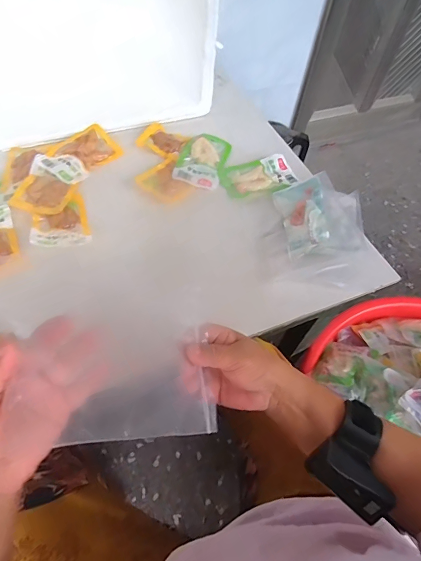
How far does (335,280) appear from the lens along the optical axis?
538mm

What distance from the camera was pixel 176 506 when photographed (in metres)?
0.771

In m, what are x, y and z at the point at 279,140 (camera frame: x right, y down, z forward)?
(0.139, -0.281, 0.739)

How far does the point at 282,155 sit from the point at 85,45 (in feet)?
1.780

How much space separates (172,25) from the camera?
0.863 meters

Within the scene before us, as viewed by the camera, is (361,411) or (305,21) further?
(305,21)

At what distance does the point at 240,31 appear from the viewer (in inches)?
44.01

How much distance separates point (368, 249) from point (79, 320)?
433 mm

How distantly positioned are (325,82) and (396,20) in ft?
0.903

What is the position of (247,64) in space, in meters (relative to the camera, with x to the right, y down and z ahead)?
(0.119, -0.693, 1.175)

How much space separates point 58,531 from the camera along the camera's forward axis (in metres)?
0.378

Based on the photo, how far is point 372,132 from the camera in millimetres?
1509

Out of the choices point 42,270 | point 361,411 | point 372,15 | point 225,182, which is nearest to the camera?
point 361,411

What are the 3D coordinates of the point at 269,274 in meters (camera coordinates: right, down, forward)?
(0.087, -0.009, 0.542)

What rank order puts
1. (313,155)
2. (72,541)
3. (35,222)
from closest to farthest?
1. (72,541)
2. (35,222)
3. (313,155)

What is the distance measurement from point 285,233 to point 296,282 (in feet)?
0.298

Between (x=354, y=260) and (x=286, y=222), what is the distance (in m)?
0.119

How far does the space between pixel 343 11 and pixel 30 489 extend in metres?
1.399

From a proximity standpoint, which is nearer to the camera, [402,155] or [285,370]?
[285,370]

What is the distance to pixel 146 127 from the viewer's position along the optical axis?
71.6cm

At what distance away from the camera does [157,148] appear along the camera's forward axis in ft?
2.246

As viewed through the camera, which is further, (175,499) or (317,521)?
(175,499)

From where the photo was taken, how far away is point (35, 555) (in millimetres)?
364
